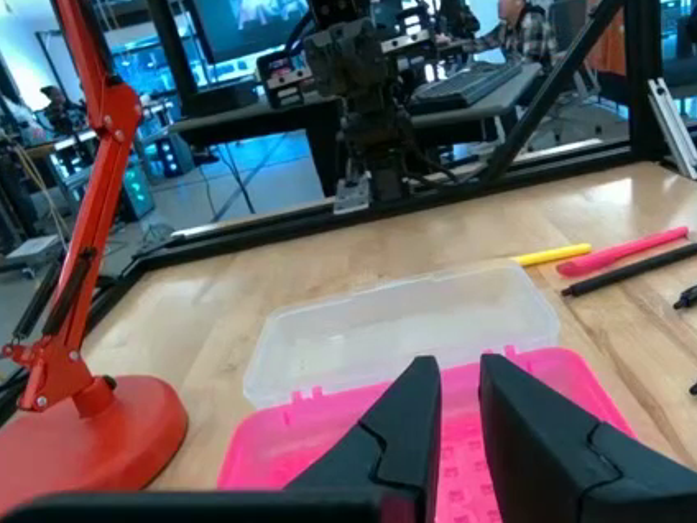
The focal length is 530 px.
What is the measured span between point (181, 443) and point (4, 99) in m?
4.520

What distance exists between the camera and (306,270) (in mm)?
641

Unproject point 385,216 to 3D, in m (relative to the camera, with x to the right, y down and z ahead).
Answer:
(0.053, -0.062, 0.735)

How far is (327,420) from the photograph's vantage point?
0.332 meters

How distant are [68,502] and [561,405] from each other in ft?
0.213

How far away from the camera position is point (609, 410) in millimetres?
268

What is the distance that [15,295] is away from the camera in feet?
12.233

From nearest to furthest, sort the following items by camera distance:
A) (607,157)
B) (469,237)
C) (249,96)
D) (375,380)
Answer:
(375,380) < (469,237) < (607,157) < (249,96)

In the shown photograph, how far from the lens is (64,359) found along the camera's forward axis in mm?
384

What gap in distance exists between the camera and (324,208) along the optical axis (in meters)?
0.801

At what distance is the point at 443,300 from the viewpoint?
466 mm

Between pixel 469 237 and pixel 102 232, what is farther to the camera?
pixel 469 237

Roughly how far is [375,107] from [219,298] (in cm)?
30.2

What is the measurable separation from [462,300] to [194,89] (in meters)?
1.004

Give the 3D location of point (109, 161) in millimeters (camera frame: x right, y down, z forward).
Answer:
(-190, -80, 451)

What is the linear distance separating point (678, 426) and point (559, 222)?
0.328 meters

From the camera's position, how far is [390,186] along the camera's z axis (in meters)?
0.737

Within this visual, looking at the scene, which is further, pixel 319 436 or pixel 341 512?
pixel 319 436

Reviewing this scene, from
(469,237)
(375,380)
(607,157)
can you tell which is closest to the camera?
(375,380)

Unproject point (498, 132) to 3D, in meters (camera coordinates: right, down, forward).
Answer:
(0.288, -0.246, 0.999)

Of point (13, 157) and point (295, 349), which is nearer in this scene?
point (295, 349)

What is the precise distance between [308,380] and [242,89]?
0.990 m

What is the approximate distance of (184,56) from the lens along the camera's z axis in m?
1.234
